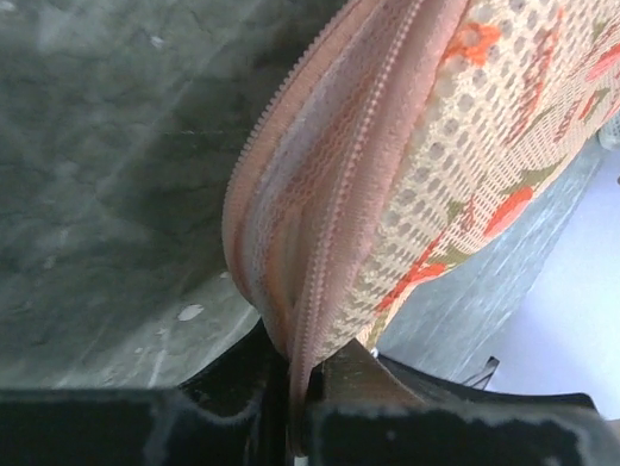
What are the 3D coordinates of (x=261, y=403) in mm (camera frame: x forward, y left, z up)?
(70, 7, -23)

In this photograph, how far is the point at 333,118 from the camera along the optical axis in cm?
8.9

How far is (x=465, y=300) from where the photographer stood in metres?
0.39

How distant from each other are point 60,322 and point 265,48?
0.276ft

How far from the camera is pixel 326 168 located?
89 mm

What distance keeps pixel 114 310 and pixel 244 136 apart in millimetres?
57

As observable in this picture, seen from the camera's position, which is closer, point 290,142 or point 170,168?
point 290,142

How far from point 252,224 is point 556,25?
0.244 feet

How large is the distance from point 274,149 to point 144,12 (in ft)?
0.13

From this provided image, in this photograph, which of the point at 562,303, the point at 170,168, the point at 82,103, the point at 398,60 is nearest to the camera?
the point at 398,60

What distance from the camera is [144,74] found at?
0.362ft

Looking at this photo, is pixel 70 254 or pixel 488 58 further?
pixel 70 254

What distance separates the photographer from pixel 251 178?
3.85 inches

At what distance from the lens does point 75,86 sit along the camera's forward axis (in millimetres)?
101

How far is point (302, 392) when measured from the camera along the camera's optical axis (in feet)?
0.26

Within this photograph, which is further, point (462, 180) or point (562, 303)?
point (562, 303)

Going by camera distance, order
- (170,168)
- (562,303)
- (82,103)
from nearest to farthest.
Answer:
(82,103) < (170,168) < (562,303)

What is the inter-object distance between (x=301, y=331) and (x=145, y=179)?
0.189ft

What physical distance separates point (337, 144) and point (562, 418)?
2.48 inches

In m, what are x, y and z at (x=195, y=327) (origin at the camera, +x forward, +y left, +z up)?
(0.164, 0.036, -0.030)

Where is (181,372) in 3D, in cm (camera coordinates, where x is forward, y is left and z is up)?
(17.1, 4.2, -4.6)

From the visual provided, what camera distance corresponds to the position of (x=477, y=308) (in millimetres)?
428

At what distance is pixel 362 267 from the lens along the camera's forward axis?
91 mm
